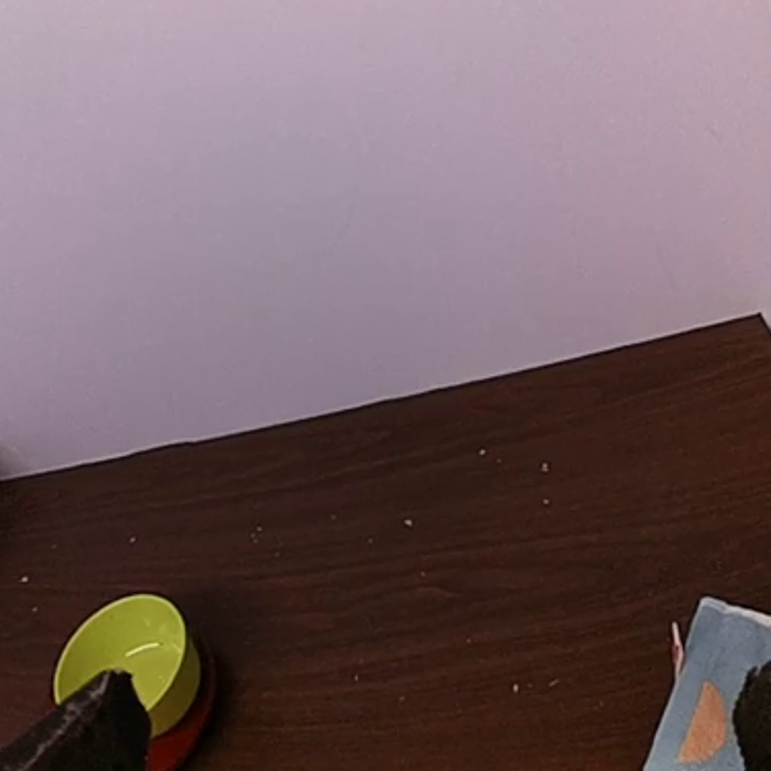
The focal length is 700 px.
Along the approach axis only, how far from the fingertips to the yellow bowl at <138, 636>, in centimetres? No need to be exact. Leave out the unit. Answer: 26
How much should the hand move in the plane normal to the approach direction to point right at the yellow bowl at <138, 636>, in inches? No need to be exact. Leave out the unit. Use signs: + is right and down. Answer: (-9, 11)
